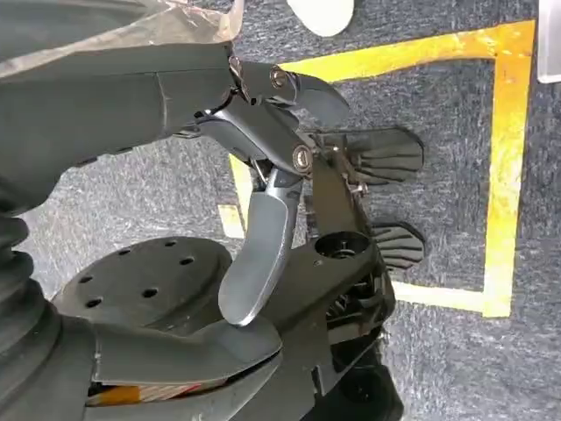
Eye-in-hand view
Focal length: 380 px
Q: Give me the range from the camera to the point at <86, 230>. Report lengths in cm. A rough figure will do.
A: Somewhere near 117 cm.
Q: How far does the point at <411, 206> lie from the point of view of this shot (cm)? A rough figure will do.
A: The camera is 65 cm from the point at <411, 206>.
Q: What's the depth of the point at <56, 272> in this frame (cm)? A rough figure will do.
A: About 138 cm from the camera.
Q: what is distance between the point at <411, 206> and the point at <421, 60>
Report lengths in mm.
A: Straight line: 237 mm.
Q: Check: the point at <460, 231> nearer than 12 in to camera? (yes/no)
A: No.
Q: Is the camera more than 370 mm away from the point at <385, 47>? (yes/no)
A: Yes.
